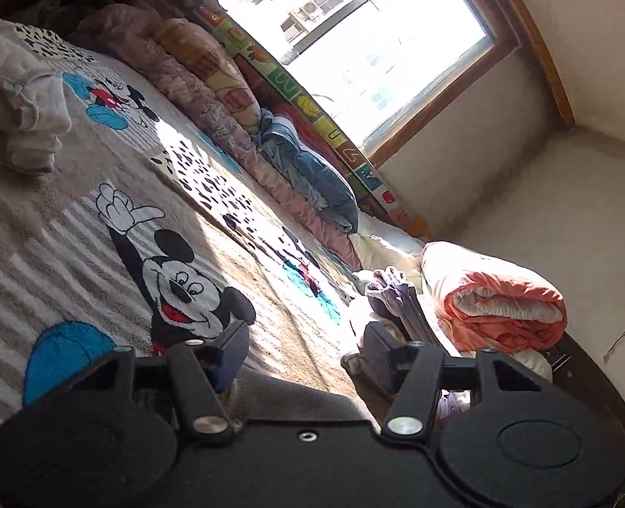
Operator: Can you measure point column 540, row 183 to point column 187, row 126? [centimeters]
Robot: 206.5 cm
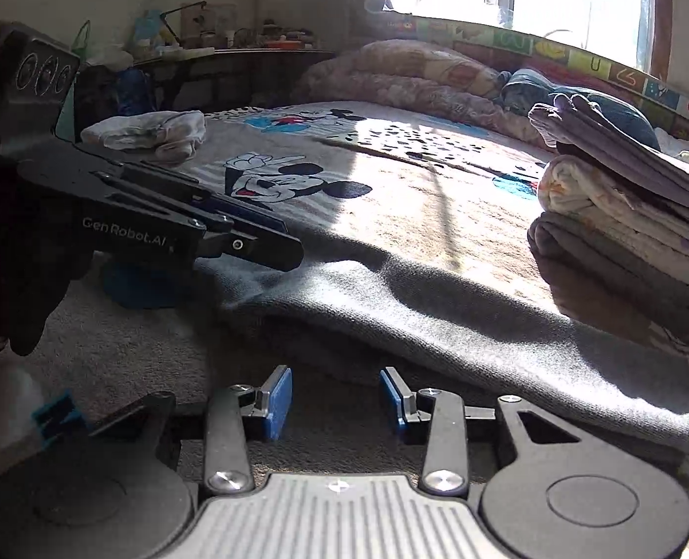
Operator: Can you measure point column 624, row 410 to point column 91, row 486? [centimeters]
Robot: 24.9 cm
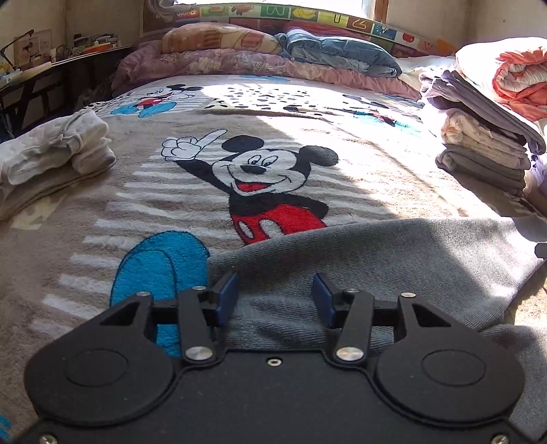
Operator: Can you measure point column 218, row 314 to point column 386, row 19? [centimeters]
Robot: 182.4 cm
